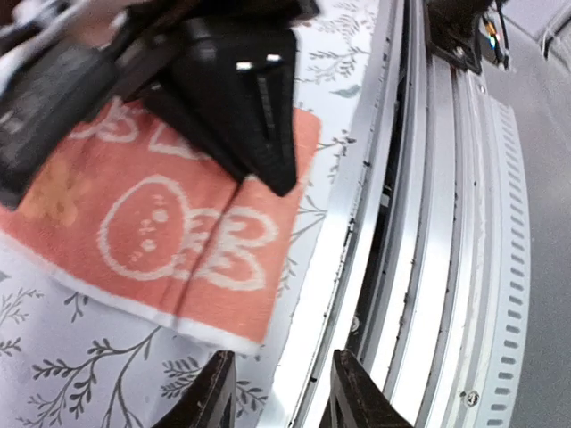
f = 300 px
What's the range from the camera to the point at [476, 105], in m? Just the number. 0.239
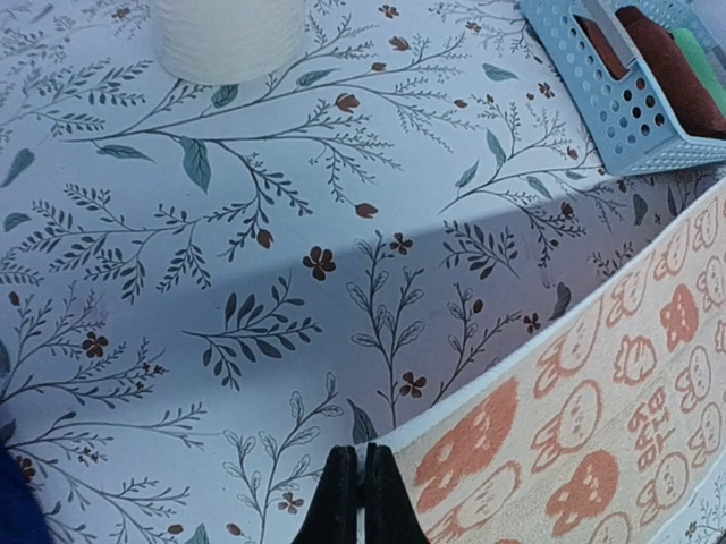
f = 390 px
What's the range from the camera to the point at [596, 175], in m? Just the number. 0.258
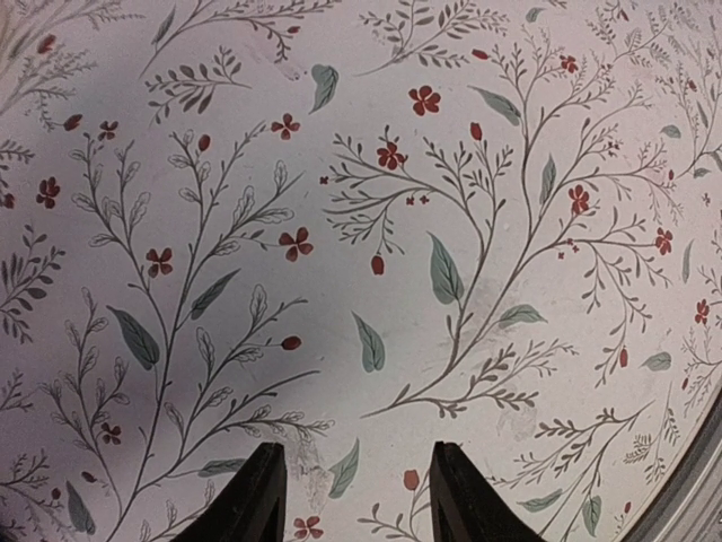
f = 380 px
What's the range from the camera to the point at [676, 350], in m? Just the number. 0.179
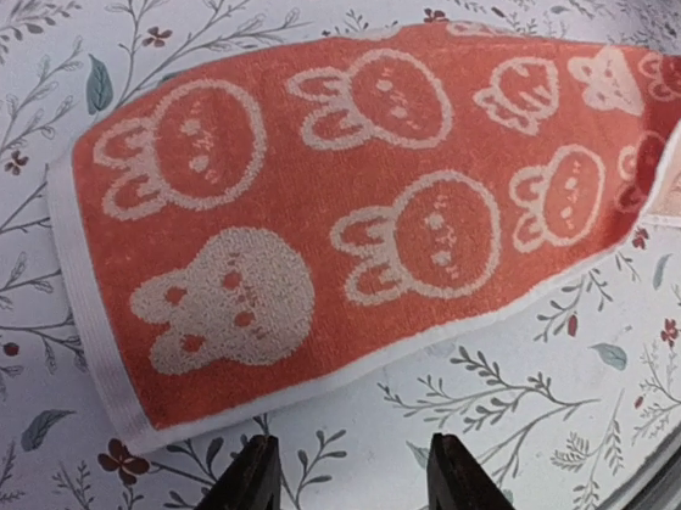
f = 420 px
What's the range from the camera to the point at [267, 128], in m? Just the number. 0.147
